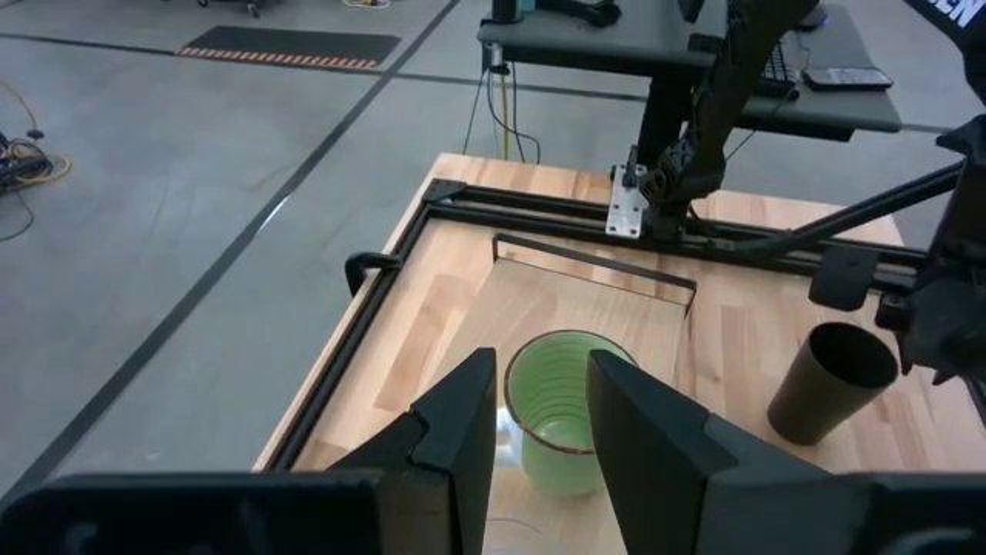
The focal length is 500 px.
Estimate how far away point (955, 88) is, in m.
2.691
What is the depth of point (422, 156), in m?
2.485
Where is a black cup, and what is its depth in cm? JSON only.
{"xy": [812, 393], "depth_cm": 48.2}
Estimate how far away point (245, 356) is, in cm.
168.4
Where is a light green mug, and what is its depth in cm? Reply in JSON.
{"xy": [543, 418], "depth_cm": 36.6}
